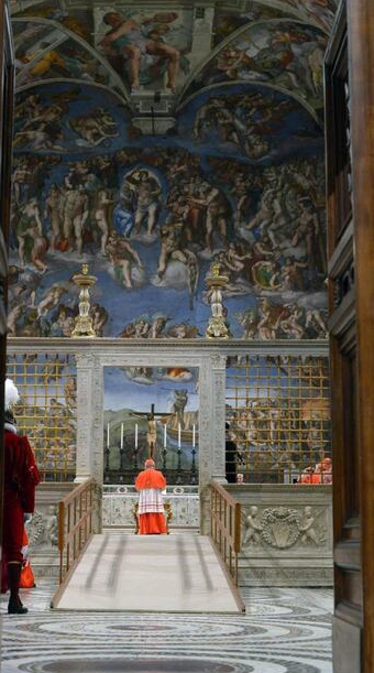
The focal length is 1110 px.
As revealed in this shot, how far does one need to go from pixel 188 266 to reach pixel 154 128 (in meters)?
3.28

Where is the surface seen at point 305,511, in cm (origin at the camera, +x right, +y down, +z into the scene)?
(166, 245, 1560)

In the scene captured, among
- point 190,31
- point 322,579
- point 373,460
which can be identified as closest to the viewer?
point 373,460

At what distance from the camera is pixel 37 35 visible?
22.8 meters

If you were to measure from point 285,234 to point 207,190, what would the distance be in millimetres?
2046

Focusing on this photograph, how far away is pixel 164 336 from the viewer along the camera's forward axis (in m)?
24.4

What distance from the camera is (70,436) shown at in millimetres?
21307

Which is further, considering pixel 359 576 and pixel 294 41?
pixel 294 41

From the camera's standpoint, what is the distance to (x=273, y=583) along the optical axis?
15.4 meters

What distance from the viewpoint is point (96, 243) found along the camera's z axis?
82.0ft

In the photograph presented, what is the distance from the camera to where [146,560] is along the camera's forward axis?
13.8m

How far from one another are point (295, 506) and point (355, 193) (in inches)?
425

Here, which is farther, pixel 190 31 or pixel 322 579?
pixel 190 31

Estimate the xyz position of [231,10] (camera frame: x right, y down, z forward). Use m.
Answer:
(0.88, -6.45, 21.80)

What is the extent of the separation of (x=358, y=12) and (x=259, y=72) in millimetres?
19830

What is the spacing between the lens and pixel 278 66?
2428 cm

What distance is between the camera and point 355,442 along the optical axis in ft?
18.7

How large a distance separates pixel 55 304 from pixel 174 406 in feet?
11.5

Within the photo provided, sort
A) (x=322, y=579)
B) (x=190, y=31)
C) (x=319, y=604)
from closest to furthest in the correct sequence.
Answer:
1. (x=319, y=604)
2. (x=322, y=579)
3. (x=190, y=31)

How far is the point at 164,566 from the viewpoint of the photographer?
13.2 metres

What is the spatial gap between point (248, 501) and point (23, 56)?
12226 mm

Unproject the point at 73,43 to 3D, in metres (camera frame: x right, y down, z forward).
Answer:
(-2.43, -6.24, 23.44)
